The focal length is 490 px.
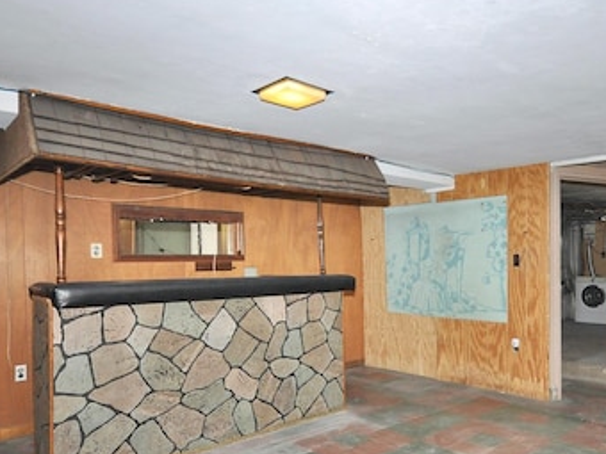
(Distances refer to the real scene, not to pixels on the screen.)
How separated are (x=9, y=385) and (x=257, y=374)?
80.0 inches

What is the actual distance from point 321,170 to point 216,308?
1471 millimetres

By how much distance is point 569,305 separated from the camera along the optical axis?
29.9 feet

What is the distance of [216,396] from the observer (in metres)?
3.82

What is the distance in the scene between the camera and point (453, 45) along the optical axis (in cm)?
219

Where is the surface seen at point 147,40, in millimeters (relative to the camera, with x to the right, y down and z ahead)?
(-648, -791, 2278)

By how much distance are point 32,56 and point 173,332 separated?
195 centimetres

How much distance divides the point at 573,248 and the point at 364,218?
554cm

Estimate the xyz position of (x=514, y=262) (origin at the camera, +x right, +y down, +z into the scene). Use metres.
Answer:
(2.23, 0.38, 4.85)

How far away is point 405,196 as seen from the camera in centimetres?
608

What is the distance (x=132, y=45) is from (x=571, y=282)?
374 inches

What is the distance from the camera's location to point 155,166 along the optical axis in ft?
11.0

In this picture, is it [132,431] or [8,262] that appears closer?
[132,431]

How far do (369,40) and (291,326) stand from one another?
2779 mm

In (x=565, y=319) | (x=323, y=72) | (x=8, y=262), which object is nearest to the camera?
(x=323, y=72)

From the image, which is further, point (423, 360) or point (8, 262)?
point (423, 360)

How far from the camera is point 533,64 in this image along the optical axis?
235cm

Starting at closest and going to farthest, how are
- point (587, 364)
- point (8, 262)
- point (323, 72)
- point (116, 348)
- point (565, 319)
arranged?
point (323, 72), point (116, 348), point (8, 262), point (587, 364), point (565, 319)

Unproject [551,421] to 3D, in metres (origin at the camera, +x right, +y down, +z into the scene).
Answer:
(2.19, 1.71, 3.89)

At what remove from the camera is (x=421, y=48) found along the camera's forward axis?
2.24 meters

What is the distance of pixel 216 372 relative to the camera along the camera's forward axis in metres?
3.83

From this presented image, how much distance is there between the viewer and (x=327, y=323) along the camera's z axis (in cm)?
457

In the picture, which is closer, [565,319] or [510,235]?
[510,235]
